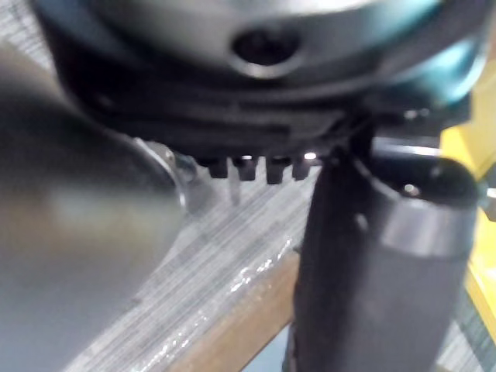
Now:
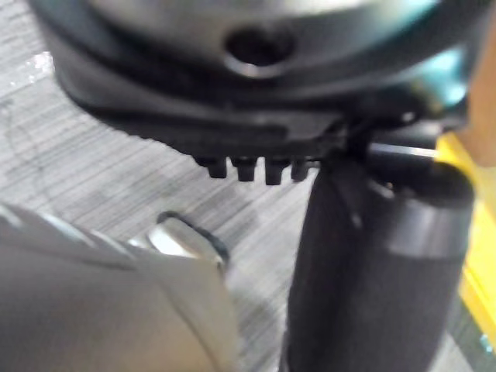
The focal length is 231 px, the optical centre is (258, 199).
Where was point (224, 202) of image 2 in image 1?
hidden
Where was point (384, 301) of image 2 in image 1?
moved
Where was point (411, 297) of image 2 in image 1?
moved
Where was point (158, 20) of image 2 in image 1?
moved
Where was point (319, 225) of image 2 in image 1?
on the gripper
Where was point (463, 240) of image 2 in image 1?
on the gripper
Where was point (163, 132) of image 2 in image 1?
on the gripper
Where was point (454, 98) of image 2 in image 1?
on the gripper
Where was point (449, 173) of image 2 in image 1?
on the gripper
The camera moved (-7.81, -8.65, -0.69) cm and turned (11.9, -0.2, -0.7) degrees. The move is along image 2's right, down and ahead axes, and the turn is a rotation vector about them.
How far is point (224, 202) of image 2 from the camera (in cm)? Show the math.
Same point in image 1: hidden, so can't triangulate
Depth by eye ≈ 58.1 cm
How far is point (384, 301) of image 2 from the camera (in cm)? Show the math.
Same point in image 1: it moved, so can't triangulate
Depth by eye ≈ 4.5 cm
